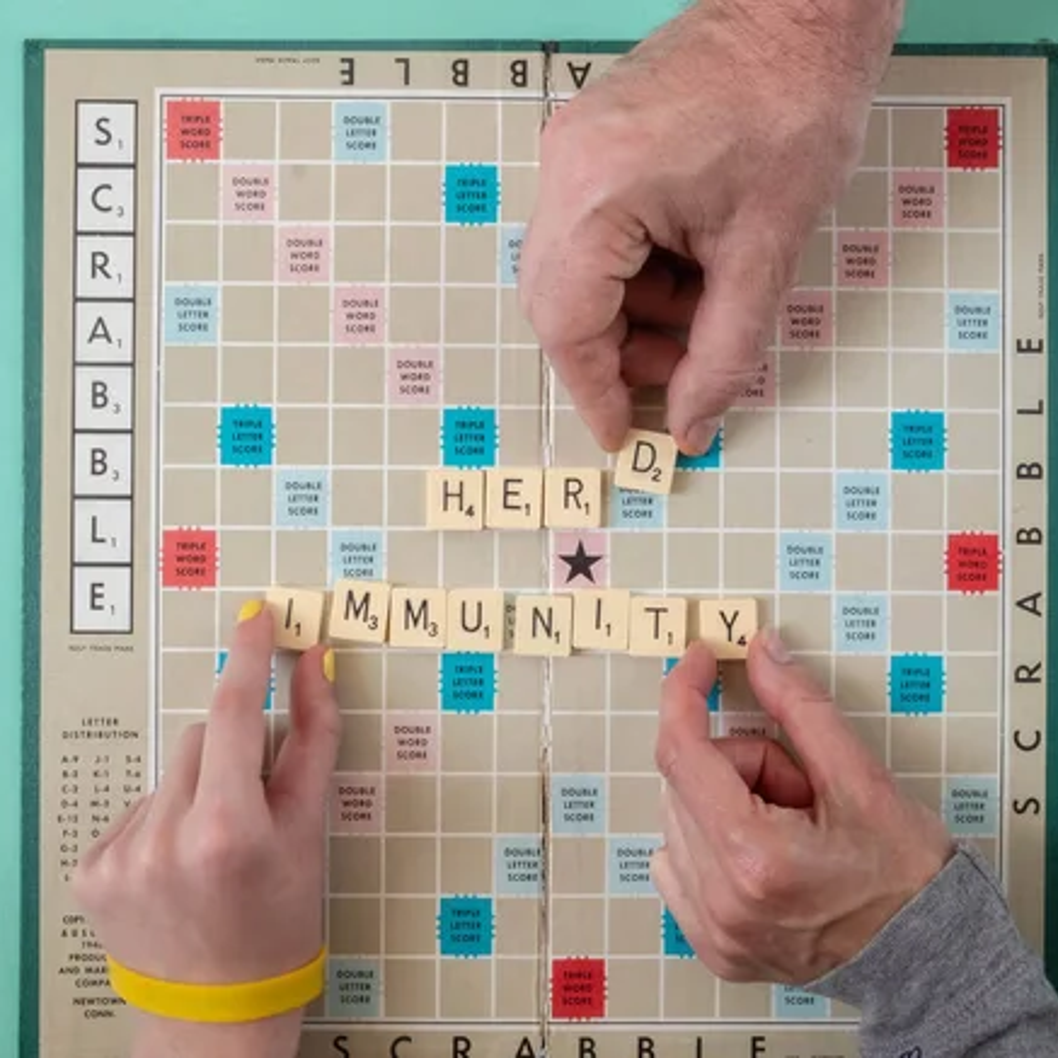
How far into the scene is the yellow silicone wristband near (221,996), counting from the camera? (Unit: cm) 49.2
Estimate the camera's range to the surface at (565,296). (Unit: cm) 48.0
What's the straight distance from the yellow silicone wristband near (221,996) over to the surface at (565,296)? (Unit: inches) 9.9
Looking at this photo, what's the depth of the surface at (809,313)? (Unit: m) 0.537
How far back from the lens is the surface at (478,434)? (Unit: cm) 53.5
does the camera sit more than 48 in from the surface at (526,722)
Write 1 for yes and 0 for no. 0
